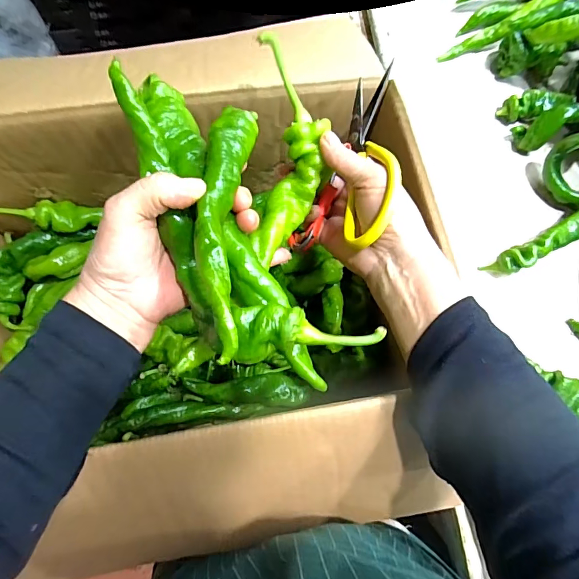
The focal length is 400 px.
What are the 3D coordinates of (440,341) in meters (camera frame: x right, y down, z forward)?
(0.102, 0.035, 0.271)

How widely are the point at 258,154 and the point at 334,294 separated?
0.205m

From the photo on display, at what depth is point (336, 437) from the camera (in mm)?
301

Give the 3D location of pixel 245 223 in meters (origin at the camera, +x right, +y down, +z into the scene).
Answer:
(-0.029, -0.044, 0.266)

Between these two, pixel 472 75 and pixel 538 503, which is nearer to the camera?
pixel 538 503

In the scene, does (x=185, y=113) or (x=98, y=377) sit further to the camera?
(x=185, y=113)

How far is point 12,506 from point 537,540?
0.287 m

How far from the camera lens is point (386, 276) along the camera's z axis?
0.973ft

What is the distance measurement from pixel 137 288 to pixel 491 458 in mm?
244

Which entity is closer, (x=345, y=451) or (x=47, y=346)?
(x=47, y=346)

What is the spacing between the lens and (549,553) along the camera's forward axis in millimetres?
215

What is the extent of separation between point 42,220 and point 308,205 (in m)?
0.345

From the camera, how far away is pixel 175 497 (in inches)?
12.29

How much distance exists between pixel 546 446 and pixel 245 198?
23.7cm

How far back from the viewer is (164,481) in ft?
1.000

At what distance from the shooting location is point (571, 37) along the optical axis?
47.5 cm

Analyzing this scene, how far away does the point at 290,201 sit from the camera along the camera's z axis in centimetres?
31.6

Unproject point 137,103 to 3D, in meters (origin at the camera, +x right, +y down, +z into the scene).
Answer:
(-0.094, -0.115, 0.247)

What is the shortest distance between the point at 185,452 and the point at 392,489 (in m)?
0.179

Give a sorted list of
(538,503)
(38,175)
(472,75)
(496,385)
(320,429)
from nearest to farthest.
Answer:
(538,503) → (496,385) → (320,429) → (38,175) → (472,75)

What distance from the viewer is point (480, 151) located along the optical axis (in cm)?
53.7

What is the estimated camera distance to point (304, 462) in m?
0.309

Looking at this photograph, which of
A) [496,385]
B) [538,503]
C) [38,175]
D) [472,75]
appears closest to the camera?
[538,503]
